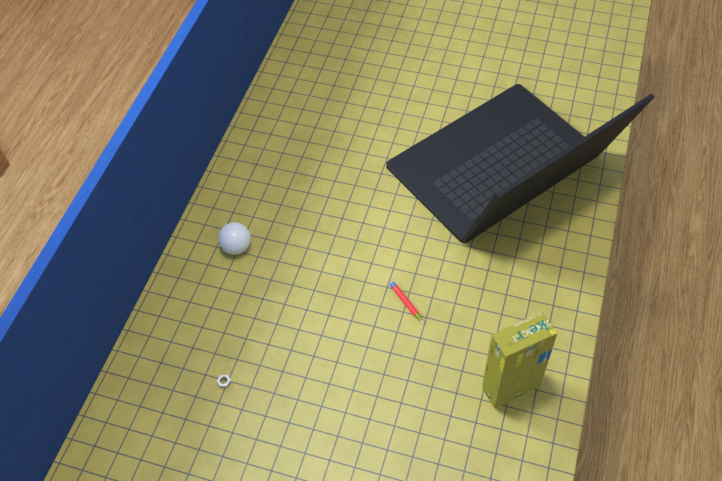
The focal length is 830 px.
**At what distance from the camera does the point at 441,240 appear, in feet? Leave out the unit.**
4.9

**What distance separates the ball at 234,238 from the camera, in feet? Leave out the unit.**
4.8

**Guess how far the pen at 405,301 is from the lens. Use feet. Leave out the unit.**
4.6

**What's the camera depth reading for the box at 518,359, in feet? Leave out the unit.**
3.9

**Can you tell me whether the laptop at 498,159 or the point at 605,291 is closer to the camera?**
laptop at 498,159

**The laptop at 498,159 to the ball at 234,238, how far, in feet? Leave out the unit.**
1.7

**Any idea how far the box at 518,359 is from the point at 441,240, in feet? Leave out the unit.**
1.2

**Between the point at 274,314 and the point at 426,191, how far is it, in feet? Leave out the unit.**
1.2

